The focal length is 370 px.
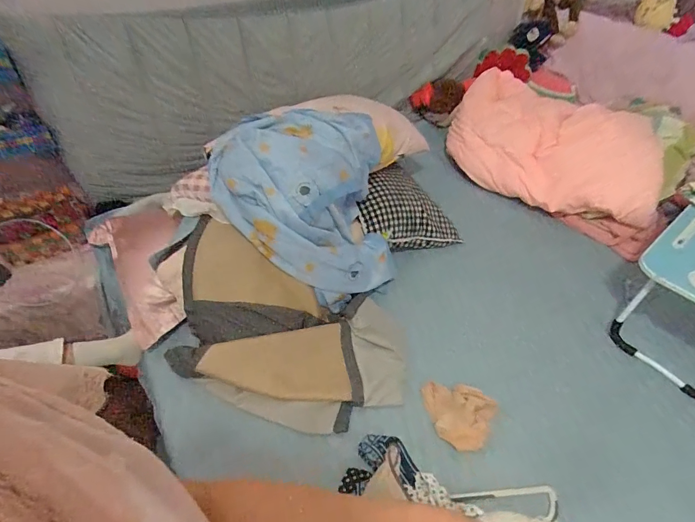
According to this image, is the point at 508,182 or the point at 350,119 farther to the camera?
the point at 508,182

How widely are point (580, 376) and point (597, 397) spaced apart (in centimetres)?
6.8

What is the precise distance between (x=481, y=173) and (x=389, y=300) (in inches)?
27.20

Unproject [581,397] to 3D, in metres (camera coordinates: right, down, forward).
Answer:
(0.680, 0.396, 1.088)

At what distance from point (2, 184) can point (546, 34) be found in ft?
8.120

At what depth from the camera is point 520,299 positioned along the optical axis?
1258 mm

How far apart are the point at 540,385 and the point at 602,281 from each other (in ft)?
1.305

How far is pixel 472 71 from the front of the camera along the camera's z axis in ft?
6.417

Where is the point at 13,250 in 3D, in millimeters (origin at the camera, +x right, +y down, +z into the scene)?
(-981, -31, 1097)

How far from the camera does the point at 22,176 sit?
3.682 feet

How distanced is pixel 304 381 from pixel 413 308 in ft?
1.681

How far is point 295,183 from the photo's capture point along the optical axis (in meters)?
0.889

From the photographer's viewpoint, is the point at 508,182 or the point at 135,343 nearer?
the point at 135,343

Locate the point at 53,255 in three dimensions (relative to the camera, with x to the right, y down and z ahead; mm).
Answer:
(-886, -16, 1127)

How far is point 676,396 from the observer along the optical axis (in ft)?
3.226

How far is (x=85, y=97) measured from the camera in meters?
1.143

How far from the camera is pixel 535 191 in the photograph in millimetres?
1458

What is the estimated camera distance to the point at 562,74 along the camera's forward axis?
2026mm

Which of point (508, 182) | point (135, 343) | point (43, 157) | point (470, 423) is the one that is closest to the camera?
point (470, 423)

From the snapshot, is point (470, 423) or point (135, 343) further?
point (135, 343)

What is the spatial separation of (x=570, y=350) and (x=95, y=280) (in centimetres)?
147.3

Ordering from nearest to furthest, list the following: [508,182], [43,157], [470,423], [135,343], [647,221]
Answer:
1. [470,423]
2. [135,343]
3. [43,157]
4. [647,221]
5. [508,182]

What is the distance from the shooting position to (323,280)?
101.9cm
